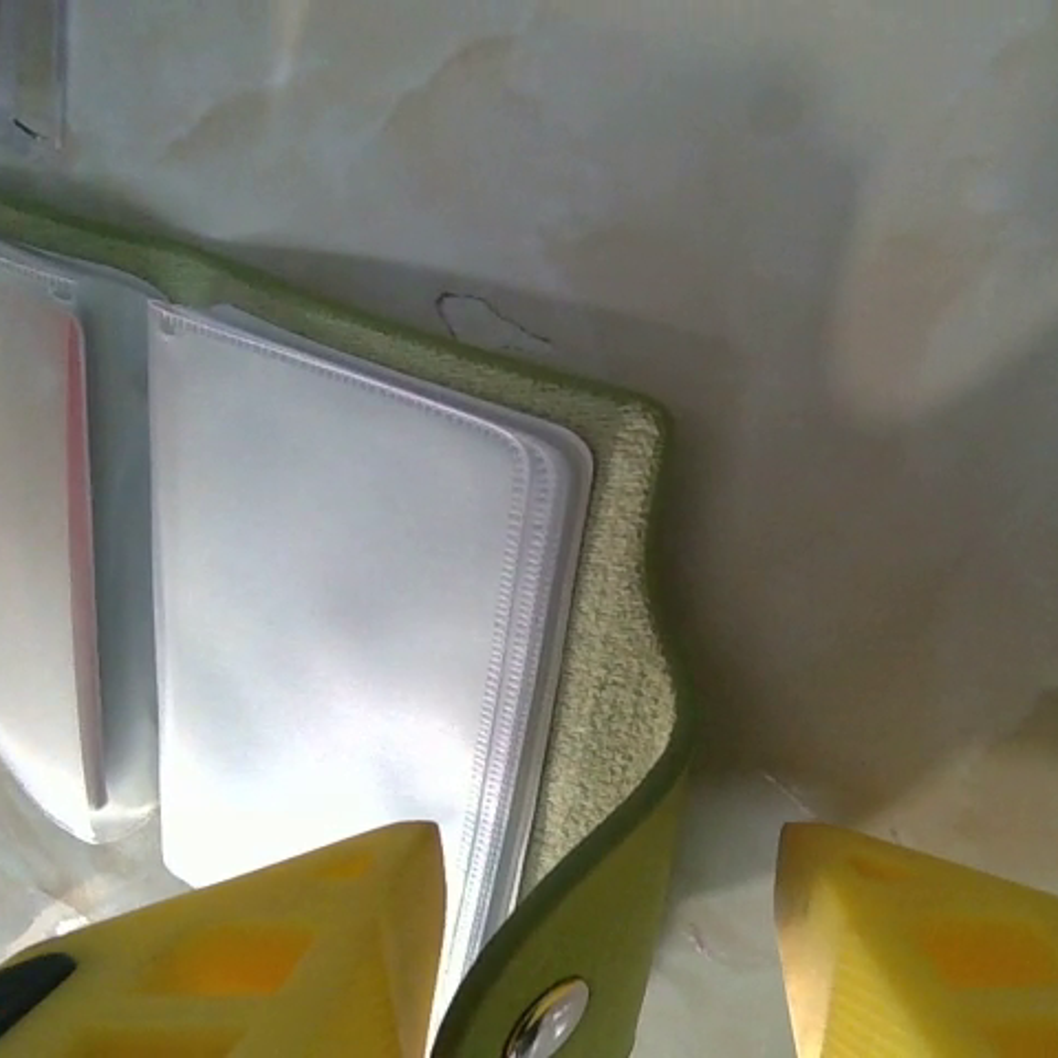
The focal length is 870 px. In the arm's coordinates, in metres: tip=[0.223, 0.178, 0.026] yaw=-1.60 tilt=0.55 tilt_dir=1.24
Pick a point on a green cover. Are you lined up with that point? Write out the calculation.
Green cover: at (585, 924)
Spot straight below the gripper: (612, 866)
Error right in the image: about 0.005 m (measured in the arm's xy plane; from this camera angle, the point appears left of the landing spot)
Error up in the image: about 0.004 m
Image right, in the arm's axes = (cos(yaw), sin(yaw)) = (cos(-1.60), sin(-1.60)) = (-0.029, -1.000)
Image up, in the arm's axes = (-sin(yaw), cos(yaw)) = (1.000, -0.029)
Move = error right * image right + error up * image up = 0.005 * (-0.029, -1.000) + 0.004 * (1.000, -0.029) = (0.004, -0.005) m
New position = tip + move = (0.223, 0.178) + (0.004, -0.005) = (0.227, 0.173) m
Length of the move = sqrt(0.004^2 + (-0.005)^2) = 0.006 m
Lined up (within 0.02 m)? 0.006 < 0.02, so yes
